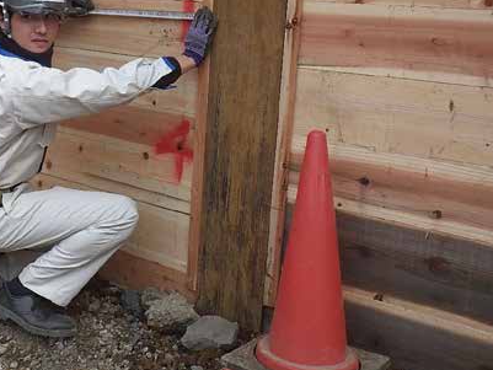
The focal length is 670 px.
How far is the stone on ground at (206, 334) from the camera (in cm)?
355.5
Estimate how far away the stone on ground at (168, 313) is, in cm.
375.0
